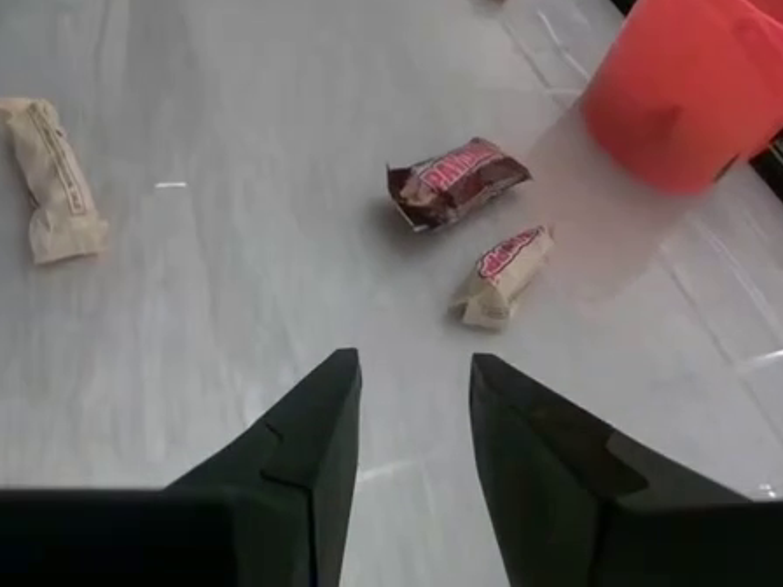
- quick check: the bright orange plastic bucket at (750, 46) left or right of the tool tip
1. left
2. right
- 2. right
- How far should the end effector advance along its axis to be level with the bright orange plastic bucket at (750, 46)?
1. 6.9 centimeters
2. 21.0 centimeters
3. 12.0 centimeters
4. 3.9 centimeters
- 2. 21.0 centimeters
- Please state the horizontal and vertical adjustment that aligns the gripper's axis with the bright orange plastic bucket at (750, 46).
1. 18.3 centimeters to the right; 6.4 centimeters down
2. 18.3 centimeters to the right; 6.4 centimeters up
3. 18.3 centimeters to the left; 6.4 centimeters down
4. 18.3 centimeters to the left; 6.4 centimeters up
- 2. 18.3 centimeters to the right; 6.4 centimeters up
